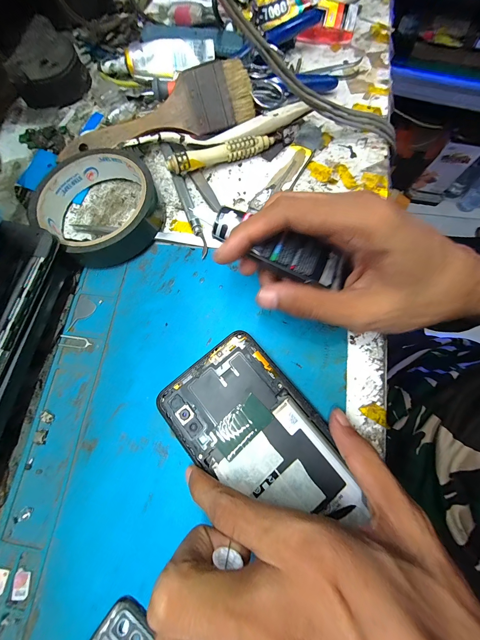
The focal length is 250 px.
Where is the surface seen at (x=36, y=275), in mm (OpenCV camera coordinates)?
(-123, -27, 151)

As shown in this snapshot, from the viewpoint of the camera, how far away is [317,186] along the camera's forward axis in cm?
20.7

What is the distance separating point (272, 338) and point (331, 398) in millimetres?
53

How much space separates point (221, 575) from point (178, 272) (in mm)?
167

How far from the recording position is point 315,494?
5.43 inches

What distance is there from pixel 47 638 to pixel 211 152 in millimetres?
322

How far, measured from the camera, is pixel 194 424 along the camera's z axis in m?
0.152

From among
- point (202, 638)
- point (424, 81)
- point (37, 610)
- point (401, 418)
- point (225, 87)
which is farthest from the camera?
point (424, 81)

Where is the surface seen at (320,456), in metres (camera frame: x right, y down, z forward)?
(0.047, 0.079, 0.144)

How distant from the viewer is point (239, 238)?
0.412ft

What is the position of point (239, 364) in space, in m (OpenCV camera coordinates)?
(0.000, 0.029, 0.160)

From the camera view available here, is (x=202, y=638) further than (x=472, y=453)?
No

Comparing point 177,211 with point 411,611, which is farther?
point 177,211

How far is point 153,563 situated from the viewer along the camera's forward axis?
0.138 metres

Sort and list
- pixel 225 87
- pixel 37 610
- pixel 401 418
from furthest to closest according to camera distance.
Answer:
pixel 401 418 > pixel 225 87 > pixel 37 610

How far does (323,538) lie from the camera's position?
0.296 ft

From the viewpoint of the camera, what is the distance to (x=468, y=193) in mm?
1162

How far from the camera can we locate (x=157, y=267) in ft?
0.625

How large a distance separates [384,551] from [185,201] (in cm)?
23.2

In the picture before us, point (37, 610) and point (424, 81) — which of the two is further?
point (424, 81)

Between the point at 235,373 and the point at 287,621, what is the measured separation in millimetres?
102

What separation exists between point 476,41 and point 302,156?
1.127 m

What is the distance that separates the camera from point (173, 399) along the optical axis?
0.516ft
